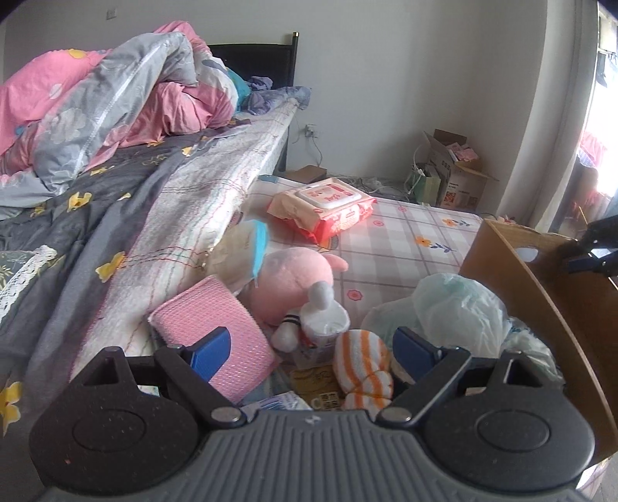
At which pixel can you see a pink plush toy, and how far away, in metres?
[293,285], 0.296 metres

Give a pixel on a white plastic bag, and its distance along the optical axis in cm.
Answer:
(459, 313), 23.3 cm

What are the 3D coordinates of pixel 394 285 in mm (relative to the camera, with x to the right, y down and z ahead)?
(121, 34, 412)

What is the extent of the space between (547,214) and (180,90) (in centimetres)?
197.4

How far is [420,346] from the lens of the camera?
4.38 inches

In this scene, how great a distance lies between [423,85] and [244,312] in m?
1.957

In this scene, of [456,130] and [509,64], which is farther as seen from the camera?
[456,130]

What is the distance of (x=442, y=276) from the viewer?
0.972ft

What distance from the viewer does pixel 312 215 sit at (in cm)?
45.2

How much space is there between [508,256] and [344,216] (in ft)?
0.893

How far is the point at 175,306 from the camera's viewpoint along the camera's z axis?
8.93 inches

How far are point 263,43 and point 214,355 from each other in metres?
1.950

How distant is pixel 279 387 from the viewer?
25.6cm

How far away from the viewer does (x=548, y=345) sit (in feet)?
0.749

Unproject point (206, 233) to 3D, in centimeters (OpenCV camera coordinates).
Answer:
(-13.7, -3.9, 35.4)

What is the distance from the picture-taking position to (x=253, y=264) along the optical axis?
273mm

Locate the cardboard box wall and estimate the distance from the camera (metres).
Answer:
(541,309), 0.249 metres

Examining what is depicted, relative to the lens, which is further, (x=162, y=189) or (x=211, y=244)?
(x=162, y=189)

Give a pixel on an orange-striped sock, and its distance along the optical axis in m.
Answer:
(363, 366), 0.227 m

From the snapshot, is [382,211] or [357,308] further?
[382,211]

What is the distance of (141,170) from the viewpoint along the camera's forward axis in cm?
56.8

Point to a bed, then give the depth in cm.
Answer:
(115,162), 66.4 cm
